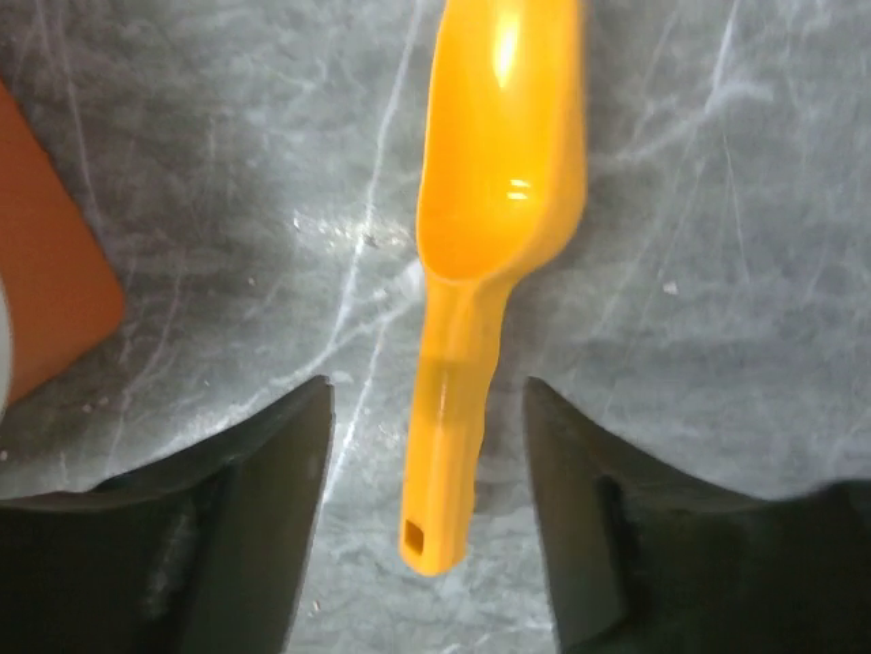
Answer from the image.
> lateral delta fingertips to the yellow-orange scoop at x=504, y=187
A: 1 in to the left B: 1 in to the right
B
> In this wrist-cam shot, is the handle at x=467, y=309 on the left or the right side of the fingers?
A: left B: right
B
